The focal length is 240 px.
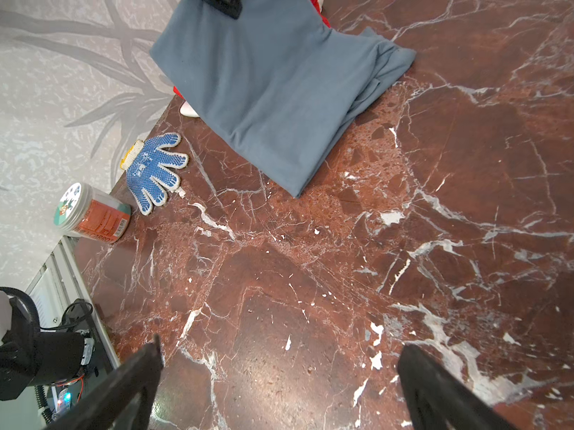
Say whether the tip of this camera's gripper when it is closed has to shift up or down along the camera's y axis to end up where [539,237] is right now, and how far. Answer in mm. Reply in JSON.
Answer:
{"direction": "up", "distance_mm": 35}

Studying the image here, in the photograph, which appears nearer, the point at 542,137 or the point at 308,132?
the point at 542,137

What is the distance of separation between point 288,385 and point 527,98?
336 millimetres

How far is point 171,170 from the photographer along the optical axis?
451mm

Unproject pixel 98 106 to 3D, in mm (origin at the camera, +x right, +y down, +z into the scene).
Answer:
(-419, -226, 521)

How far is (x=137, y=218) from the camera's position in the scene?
444 mm

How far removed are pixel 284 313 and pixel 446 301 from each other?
148 mm

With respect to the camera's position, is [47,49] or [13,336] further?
[47,49]

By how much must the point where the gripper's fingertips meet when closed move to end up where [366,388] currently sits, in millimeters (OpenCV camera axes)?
(72, 85, 111)

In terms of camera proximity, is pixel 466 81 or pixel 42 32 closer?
pixel 466 81

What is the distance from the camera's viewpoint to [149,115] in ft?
1.968

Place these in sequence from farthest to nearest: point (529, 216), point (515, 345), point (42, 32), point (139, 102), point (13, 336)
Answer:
point (139, 102)
point (42, 32)
point (13, 336)
point (529, 216)
point (515, 345)

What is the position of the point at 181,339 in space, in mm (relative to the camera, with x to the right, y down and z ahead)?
(-135, 149, 302)

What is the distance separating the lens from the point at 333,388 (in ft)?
0.705

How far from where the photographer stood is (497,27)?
273 millimetres

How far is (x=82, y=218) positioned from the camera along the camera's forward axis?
38.8 cm

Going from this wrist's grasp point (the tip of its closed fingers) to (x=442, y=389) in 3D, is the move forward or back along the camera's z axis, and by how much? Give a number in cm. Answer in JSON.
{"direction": "back", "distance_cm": 2.3}

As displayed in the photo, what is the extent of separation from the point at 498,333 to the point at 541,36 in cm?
27.0

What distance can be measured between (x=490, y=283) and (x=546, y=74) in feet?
0.633

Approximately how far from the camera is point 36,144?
1.538 feet

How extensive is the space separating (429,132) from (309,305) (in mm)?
212

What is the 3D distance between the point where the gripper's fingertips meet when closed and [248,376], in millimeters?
193

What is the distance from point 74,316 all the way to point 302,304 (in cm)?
41.7

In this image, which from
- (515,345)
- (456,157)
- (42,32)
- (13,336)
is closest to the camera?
(515,345)

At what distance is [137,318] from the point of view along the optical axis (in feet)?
1.147

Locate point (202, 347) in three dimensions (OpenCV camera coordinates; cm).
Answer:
(-10.2, 14.8, 28.6)

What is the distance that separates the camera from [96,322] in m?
0.386
